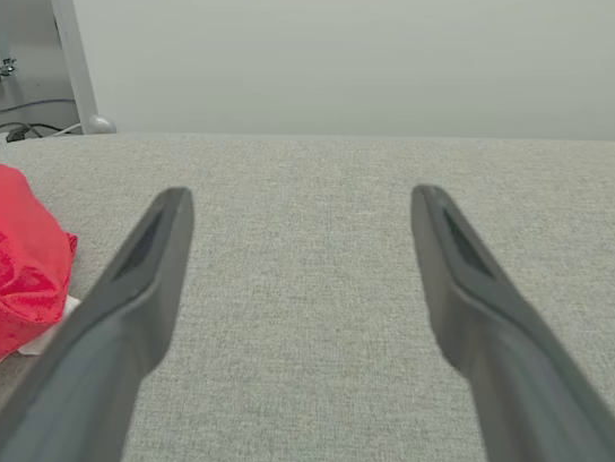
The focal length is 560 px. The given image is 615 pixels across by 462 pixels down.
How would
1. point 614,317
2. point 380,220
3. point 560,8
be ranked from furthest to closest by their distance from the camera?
point 560,8, point 380,220, point 614,317

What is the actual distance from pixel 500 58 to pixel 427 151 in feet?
0.87

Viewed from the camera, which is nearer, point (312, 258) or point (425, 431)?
point (425, 431)

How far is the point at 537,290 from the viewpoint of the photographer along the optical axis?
314 mm

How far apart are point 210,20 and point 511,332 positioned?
25.19 inches

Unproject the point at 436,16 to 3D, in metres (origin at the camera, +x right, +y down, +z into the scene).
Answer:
(0.148, -0.244, 0.613)

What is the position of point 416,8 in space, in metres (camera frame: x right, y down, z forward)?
(0.124, -0.252, 0.609)

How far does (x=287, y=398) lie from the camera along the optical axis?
0.26m

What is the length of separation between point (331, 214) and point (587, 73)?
1.464 feet

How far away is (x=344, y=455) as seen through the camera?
9.62 inches

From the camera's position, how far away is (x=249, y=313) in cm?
30.2

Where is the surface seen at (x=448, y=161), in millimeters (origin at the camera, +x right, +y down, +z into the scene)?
(109, -55, 433)

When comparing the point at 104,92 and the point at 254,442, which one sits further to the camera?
the point at 104,92

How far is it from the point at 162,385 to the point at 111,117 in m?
0.57

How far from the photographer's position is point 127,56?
681mm

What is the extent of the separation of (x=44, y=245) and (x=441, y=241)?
24.3 cm

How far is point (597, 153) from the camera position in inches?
17.89

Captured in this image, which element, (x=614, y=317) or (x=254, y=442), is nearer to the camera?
(x=254, y=442)

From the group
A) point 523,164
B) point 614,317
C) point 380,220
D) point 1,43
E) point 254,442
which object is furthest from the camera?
point 1,43

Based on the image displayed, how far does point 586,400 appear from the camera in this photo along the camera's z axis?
2.65 inches

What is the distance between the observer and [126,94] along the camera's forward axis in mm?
717

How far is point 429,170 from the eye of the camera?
0.42 metres

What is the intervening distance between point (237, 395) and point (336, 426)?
0.05m
